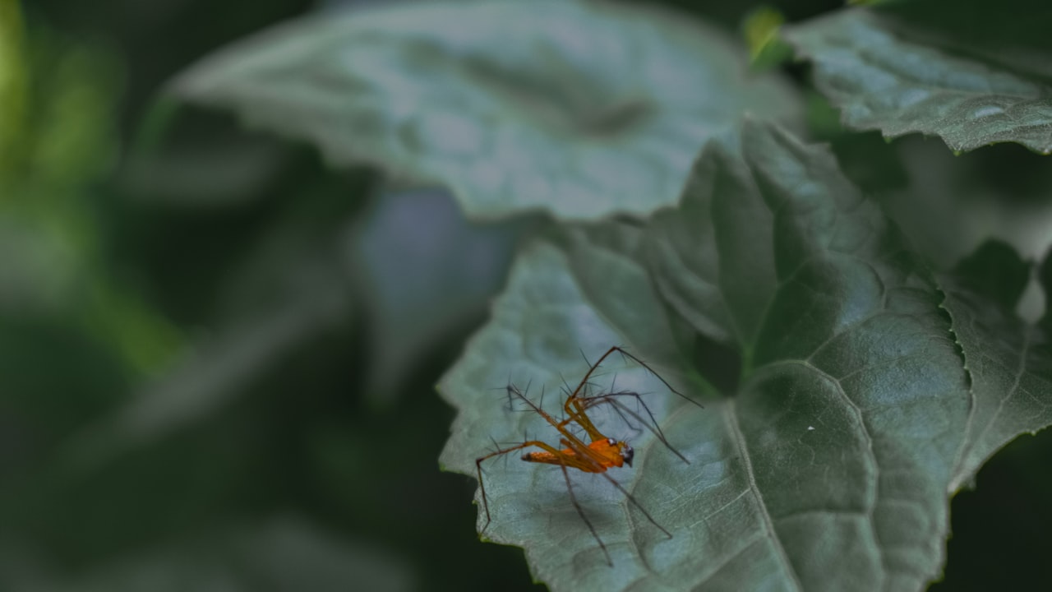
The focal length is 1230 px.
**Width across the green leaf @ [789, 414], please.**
0.044m

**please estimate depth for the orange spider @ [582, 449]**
0.114m

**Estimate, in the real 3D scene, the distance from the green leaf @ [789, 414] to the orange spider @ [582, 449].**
0.020m

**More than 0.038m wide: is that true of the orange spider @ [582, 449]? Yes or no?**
no

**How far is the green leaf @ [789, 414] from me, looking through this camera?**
0.107m

